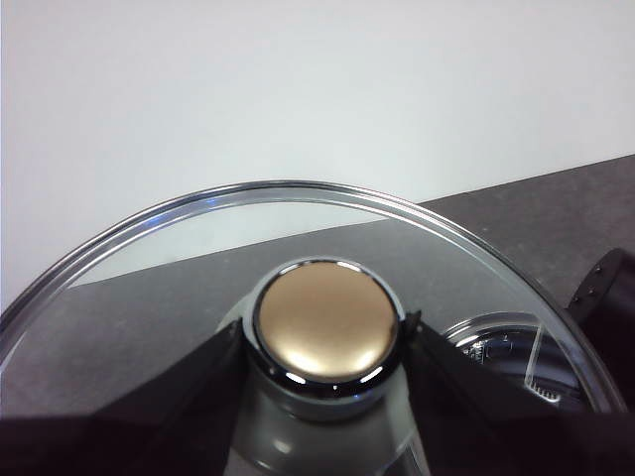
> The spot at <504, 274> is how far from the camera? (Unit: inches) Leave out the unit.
8.0
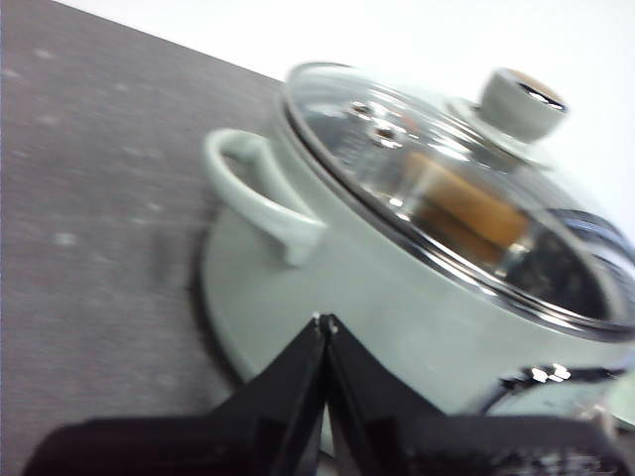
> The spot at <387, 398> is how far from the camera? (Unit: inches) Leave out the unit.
3.3
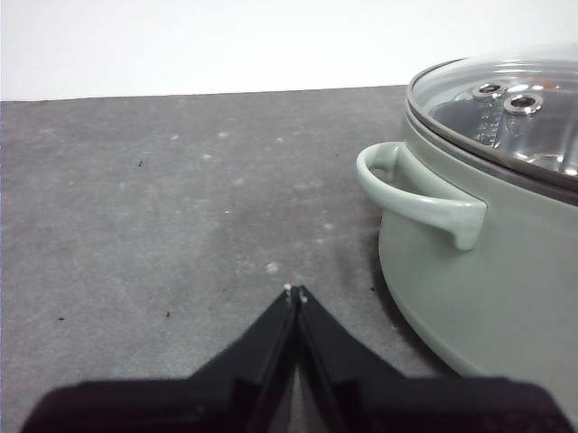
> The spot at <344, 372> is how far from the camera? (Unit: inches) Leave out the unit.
3.1
